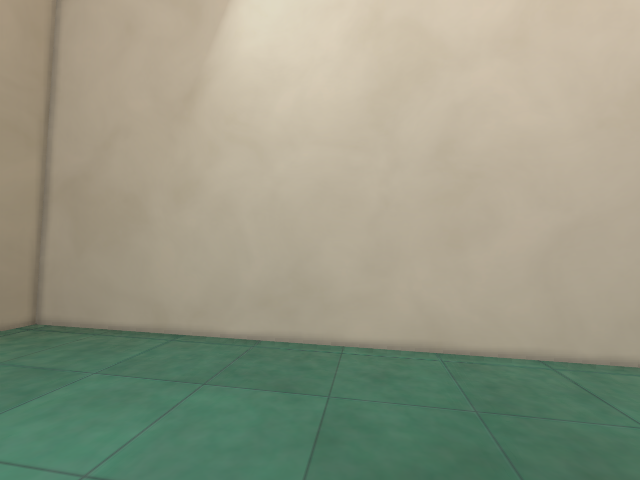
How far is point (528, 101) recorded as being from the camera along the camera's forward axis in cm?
103.9

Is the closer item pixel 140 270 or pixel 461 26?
pixel 461 26

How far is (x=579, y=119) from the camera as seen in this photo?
1.010 metres

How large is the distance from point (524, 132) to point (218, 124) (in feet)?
3.730

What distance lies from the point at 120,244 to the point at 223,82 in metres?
0.803

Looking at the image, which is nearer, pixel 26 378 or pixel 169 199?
pixel 26 378

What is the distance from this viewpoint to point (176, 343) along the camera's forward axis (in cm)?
109.4

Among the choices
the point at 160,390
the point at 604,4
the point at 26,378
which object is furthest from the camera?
the point at 604,4

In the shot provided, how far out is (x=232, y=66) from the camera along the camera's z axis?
48.52 inches

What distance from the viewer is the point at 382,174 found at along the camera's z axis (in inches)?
43.68

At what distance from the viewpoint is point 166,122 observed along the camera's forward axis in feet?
4.167

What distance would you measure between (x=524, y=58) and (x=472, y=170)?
1.394 ft

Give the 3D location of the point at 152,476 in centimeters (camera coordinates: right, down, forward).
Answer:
(-24.8, 35.0, 44.7)

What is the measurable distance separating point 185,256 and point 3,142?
2.791 feet

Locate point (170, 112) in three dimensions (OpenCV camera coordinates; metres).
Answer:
(-0.629, -0.536, 1.269)

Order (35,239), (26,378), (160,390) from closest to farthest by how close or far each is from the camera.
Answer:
(160,390) < (26,378) < (35,239)

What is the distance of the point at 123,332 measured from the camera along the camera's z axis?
122.5 cm

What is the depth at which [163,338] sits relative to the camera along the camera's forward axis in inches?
45.40

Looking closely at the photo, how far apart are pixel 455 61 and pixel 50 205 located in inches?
70.02

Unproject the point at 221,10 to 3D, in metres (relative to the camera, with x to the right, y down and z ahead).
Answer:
(-0.409, -0.953, 1.254)

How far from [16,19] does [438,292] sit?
78.73 inches

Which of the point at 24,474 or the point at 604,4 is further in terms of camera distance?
the point at 604,4

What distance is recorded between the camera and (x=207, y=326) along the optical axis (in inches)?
46.98
